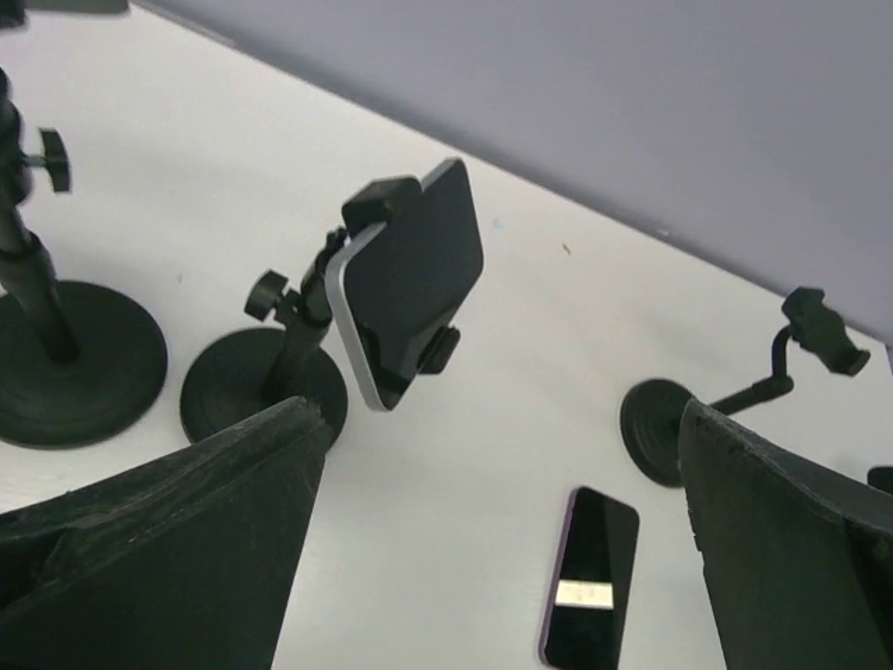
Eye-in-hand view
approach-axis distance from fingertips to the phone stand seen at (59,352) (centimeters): 13.6
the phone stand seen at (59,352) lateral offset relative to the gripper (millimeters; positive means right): -271
